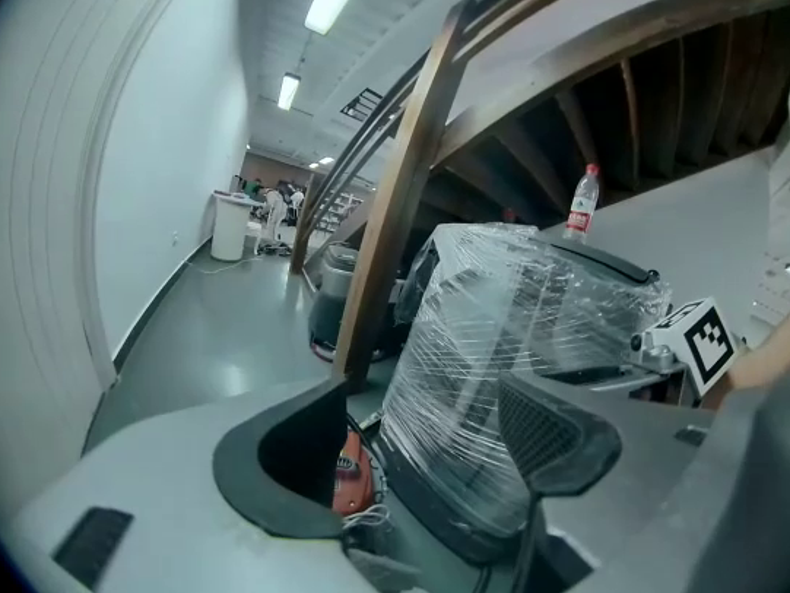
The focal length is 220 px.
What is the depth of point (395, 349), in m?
1.548
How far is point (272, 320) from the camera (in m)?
1.460
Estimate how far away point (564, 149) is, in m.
0.877
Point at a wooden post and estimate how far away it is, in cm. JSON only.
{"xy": [400, 187], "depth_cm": 88.8}
